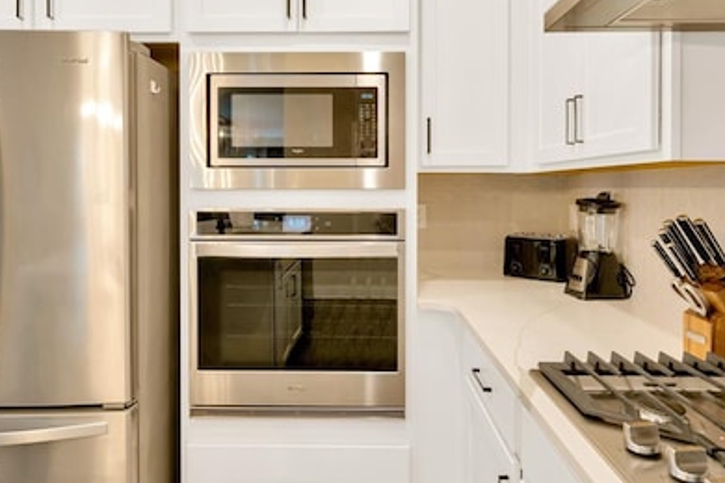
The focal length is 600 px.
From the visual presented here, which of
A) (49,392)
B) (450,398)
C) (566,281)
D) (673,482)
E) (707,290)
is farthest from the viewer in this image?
(566,281)

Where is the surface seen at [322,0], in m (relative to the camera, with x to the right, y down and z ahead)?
(-0.14, -0.83, 2.00)

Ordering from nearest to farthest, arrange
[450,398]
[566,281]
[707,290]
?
[707,290]
[450,398]
[566,281]

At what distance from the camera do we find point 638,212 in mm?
2113

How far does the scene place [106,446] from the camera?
1.82 metres

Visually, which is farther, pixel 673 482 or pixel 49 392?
pixel 49 392

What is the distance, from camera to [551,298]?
2216 mm

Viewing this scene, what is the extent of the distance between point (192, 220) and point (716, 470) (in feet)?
5.31

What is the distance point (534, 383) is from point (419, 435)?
93 cm

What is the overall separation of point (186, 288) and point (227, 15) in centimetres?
95

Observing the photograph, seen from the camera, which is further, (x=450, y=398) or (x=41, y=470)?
(x=450, y=398)

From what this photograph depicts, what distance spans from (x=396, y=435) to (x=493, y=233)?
3.29ft

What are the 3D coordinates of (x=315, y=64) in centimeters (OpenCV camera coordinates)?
(-16, -61, 200)

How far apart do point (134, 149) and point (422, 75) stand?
1.06 meters

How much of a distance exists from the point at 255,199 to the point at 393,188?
0.47m

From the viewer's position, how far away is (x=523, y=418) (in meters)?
1.35

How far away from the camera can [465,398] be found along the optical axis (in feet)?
6.81

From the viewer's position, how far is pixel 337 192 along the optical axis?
2.04m

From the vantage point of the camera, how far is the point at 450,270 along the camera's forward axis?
2661 mm

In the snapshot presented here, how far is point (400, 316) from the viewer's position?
208 cm

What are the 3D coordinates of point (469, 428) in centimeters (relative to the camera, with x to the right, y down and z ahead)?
(35, 61, 203)

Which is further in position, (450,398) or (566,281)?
(566,281)

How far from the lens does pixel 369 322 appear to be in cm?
208
